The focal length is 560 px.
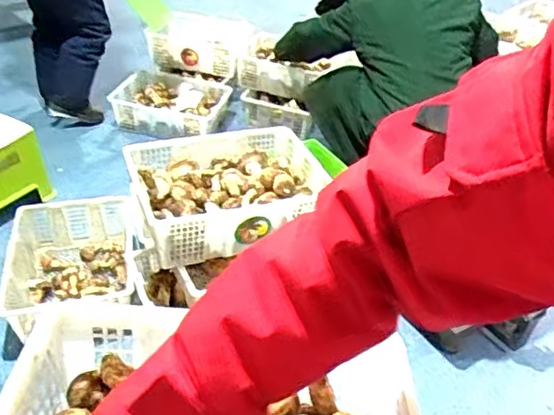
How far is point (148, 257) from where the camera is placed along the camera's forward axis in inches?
60.94

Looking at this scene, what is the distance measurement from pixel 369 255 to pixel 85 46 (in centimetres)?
185.5

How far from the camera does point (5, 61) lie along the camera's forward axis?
85.43 inches

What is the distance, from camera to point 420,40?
1.721 m

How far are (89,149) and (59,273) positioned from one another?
603 millimetres

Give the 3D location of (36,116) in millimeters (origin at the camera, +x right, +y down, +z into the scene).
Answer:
(-835, -317, 1974)

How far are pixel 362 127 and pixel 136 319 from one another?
1.456 meters

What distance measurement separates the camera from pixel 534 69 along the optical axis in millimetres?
276

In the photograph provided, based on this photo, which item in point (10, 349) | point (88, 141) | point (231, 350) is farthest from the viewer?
point (88, 141)

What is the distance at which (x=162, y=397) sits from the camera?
365 millimetres

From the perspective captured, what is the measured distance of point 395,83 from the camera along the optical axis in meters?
1.666

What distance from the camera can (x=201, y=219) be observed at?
4.030 feet

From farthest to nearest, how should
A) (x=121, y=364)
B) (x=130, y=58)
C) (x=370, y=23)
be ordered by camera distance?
(x=130, y=58) → (x=370, y=23) → (x=121, y=364)

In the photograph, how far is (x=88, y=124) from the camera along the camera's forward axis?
7.089 ft

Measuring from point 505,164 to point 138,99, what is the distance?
204.7 cm

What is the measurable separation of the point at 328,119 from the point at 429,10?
0.478m

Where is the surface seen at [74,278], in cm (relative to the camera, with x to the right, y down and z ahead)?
(-58.4, 20.5, 163.6)

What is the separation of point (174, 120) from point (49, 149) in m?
0.486

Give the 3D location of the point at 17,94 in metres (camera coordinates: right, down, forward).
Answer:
(-1.034, -0.451, 2.263)

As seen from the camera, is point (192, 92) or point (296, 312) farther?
point (192, 92)

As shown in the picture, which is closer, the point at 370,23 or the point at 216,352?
the point at 216,352

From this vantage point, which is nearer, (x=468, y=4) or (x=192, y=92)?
(x=468, y=4)

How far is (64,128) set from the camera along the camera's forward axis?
2.081 m
